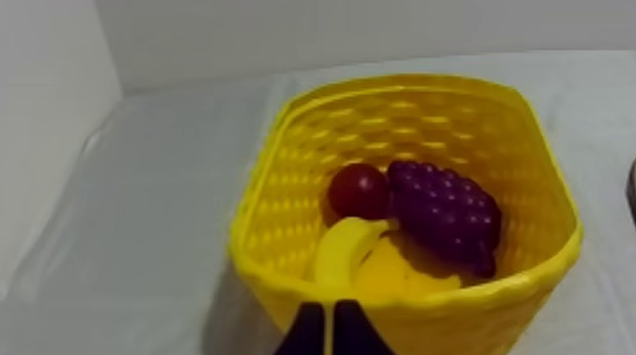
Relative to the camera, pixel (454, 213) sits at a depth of 14.0 in.
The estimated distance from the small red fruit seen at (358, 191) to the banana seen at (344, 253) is 2.6 in.
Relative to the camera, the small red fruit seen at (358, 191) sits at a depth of 15.4 in.
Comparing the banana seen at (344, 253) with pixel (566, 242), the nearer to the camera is pixel (566, 242).
